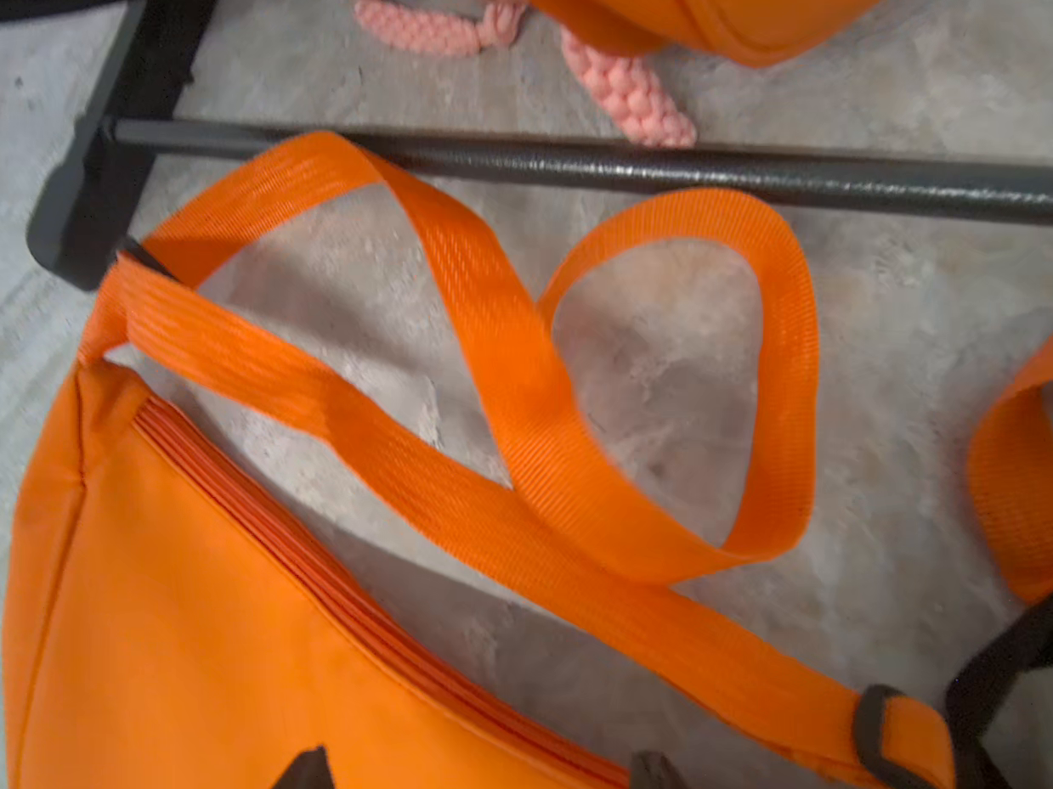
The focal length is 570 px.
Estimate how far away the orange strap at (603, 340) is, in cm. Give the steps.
True size ≈ 12.7 cm
Edge pixels: (476, 568), (688, 191)
Apparent size = √((688 - 476)² + (568 - 191)²) = 433 px
Distance = focal length × true size / apparent size = 570 × 12.7 / 433 = 16.7 cm
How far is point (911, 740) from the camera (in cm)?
11.2
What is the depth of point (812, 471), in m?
0.16
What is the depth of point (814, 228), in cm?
17.8
